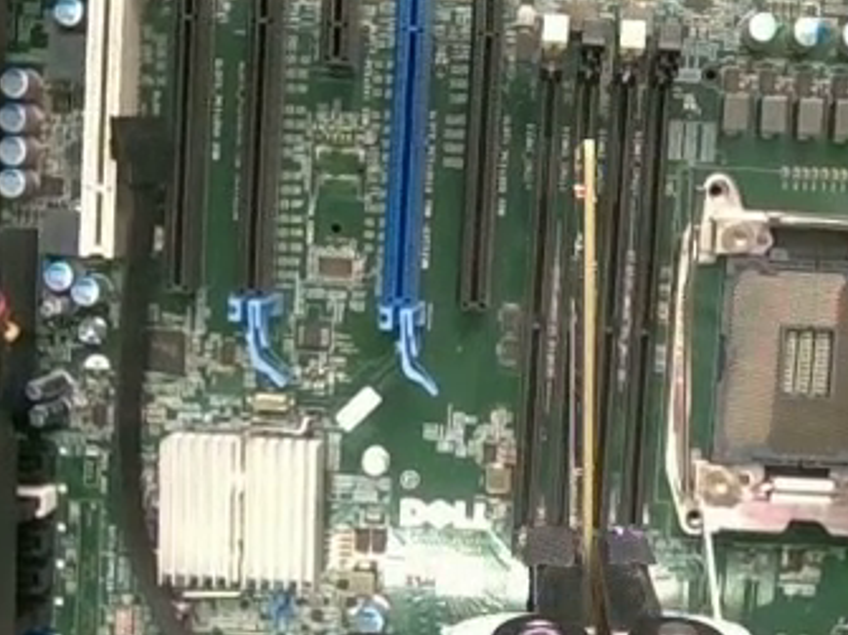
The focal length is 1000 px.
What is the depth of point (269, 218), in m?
0.279
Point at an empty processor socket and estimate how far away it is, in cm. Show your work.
Pixel: (803, 368)
Edge pixels: (799, 460), (815, 264)
Span in the image = √((815 − 799)² + (460 − 264)²) = 197 px
Physical span ≈ 5.7 cm
Depth = focal length × physical span ÷ span in the image = 1000 × 5.7 ÷ 197 = 28.9 cm
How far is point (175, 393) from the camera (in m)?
0.285
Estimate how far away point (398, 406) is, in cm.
28.6
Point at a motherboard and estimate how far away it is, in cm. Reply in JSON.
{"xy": [348, 191], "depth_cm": 28.2}
